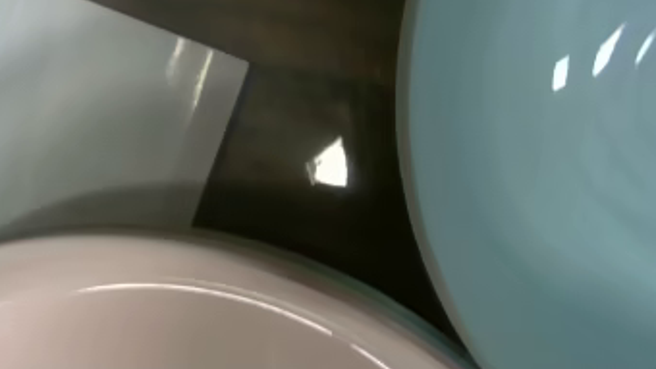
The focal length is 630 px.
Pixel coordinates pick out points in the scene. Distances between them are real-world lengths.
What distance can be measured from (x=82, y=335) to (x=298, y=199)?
5.5 cm

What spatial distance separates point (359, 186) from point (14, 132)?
80 mm

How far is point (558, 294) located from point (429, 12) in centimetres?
6.3

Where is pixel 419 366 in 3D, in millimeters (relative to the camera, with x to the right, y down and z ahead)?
(16, 33, 113)

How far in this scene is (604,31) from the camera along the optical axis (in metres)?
0.13

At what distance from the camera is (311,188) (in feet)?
0.45

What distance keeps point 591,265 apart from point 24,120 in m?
0.13

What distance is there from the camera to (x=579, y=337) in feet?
0.42

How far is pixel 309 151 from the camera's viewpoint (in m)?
0.14

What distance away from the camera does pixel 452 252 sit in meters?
0.13

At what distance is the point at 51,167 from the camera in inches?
5.49

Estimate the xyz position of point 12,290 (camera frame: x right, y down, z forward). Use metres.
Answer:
(-0.065, 0.022, 0.123)

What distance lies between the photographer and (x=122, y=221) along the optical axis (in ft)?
0.46

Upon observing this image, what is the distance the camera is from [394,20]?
0.427 feet

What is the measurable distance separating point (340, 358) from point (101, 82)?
0.08 m

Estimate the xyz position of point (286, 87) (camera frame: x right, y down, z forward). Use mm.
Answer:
(-9, -20, 134)

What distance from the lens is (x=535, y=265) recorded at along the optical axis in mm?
129

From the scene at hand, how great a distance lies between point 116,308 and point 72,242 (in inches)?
0.72
